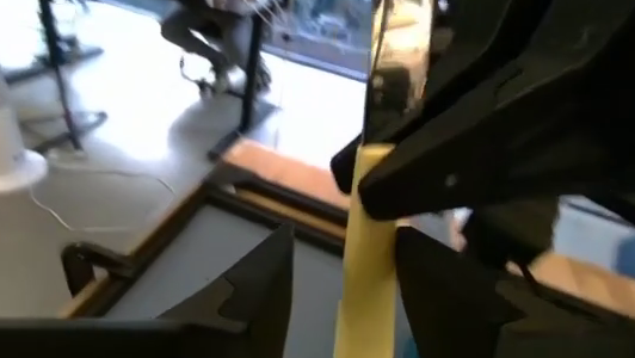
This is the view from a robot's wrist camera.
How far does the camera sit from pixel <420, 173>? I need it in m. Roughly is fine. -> It's roughly 0.09 m from the lens.
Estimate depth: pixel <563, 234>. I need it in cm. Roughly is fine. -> 191 cm or so.
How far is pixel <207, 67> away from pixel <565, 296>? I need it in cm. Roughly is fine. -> Roughly 260 cm.
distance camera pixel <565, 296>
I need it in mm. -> Roughly 499 mm from the viewpoint.
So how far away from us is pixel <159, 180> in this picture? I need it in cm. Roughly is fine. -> Roughly 178 cm.
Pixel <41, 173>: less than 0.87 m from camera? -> nope
